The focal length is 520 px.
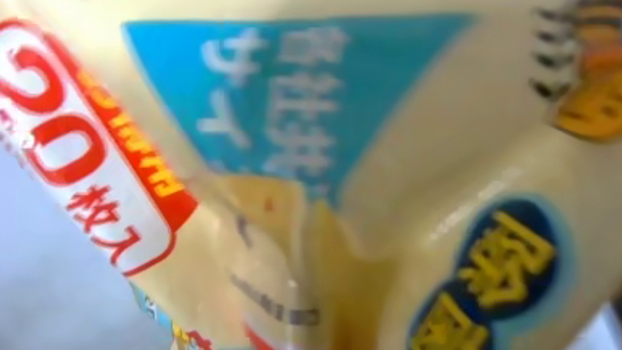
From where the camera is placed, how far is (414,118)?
0.067m

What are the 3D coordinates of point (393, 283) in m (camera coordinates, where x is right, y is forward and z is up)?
(0.010, 0.064, -0.013)

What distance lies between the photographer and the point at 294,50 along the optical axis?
0.070 metres

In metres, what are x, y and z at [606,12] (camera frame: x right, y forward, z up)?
(0.037, 0.067, 0.021)

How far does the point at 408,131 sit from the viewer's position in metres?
0.066

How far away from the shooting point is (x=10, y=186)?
278mm

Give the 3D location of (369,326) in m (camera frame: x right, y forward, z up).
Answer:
(0.007, 0.062, -0.018)

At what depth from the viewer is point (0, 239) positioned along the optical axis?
0.314 m

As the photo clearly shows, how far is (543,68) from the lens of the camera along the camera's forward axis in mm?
67

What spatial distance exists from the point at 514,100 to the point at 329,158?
0.97 inches

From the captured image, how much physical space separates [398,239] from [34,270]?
1.127 feet

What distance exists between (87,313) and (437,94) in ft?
1.292

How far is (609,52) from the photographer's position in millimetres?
65

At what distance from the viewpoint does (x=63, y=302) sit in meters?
0.379

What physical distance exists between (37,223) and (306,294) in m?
0.289

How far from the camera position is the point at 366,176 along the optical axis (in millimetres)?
65
